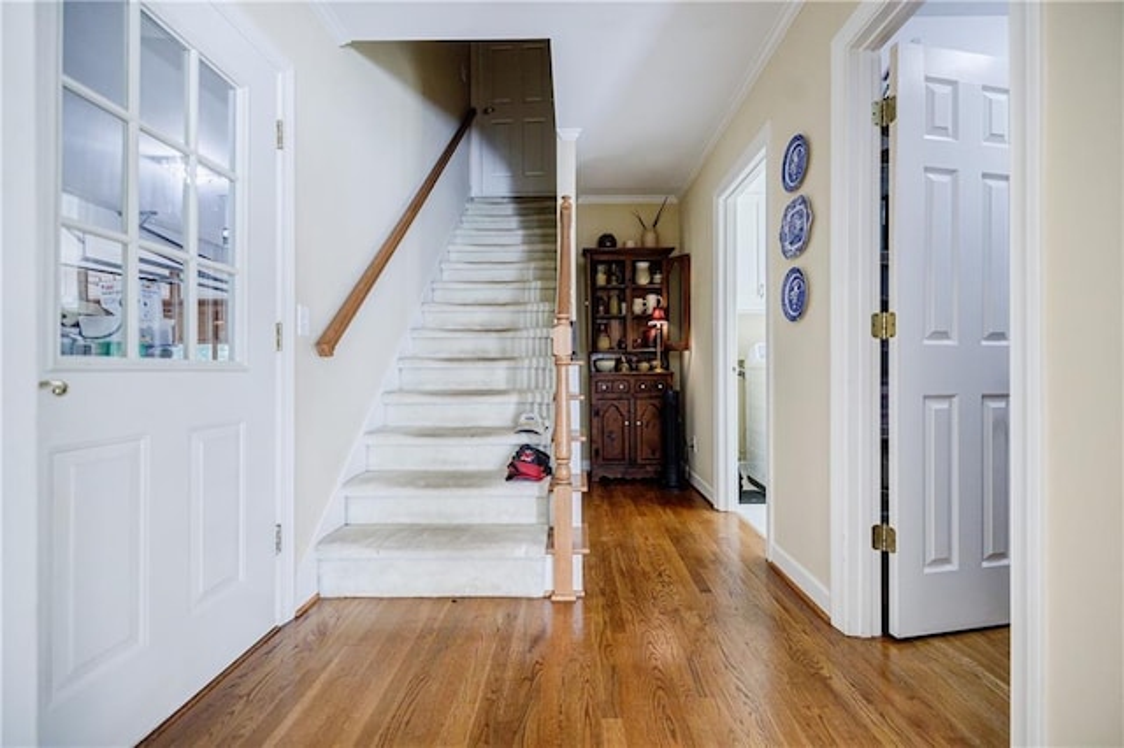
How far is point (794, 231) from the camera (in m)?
2.162
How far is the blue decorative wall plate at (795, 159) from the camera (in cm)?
217.3
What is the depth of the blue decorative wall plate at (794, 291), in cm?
218.8
